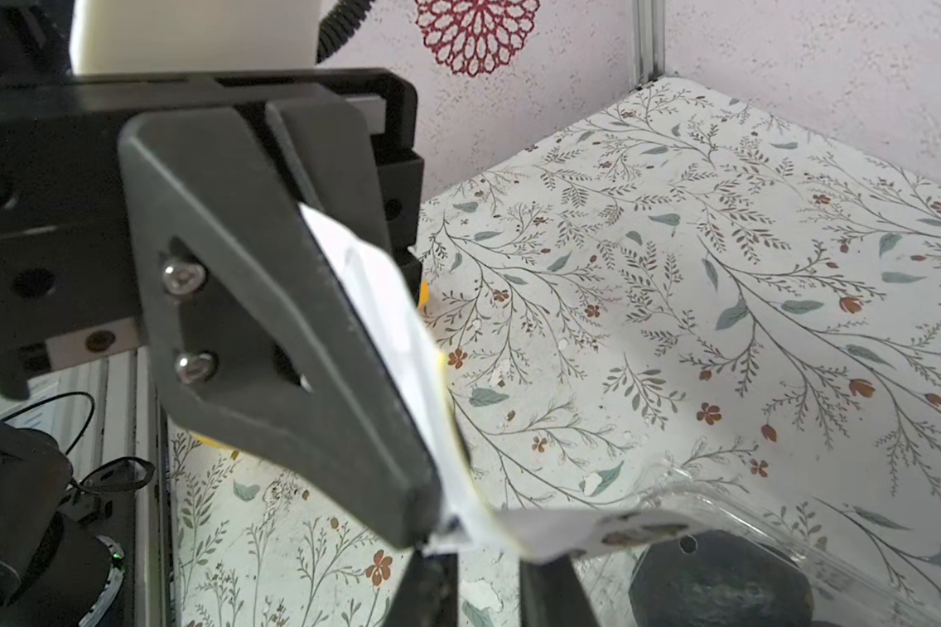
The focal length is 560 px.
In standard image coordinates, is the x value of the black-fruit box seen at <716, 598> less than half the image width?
no
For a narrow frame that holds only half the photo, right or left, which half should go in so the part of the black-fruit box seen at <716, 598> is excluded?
left
